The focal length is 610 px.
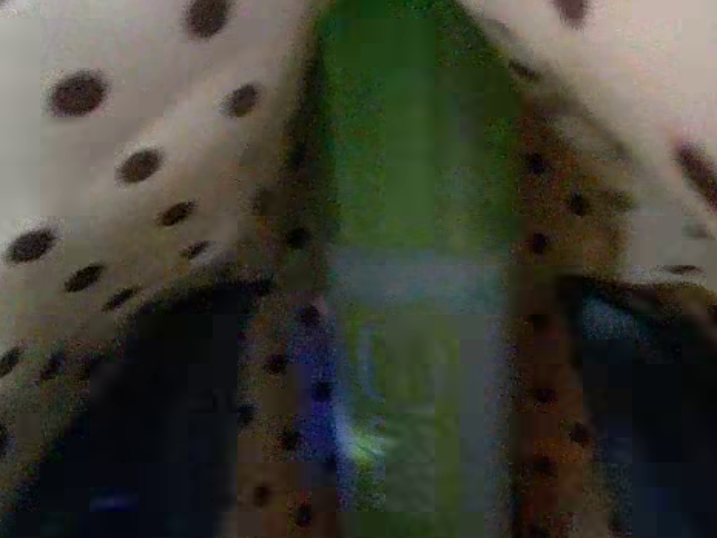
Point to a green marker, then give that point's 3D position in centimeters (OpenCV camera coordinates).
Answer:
(409,302), at (0.7, 0.5, 8.7)

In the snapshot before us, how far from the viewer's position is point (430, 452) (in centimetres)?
9.1

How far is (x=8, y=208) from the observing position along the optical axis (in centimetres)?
6.6

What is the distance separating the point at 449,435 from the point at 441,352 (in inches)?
0.51

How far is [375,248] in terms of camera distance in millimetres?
85

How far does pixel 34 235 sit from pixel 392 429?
0.06 metres

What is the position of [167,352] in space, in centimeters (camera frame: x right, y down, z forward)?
(-2.3, 1.0, 7.5)

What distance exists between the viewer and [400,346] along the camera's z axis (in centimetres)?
8.8

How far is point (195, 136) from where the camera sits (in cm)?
7.7

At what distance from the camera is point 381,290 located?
8.7 centimetres

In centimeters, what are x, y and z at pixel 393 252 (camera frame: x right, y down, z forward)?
(0.5, -0.2, 8.5)

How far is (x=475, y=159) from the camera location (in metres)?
0.08

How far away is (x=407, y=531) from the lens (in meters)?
0.10

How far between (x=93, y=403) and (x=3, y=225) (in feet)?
0.07
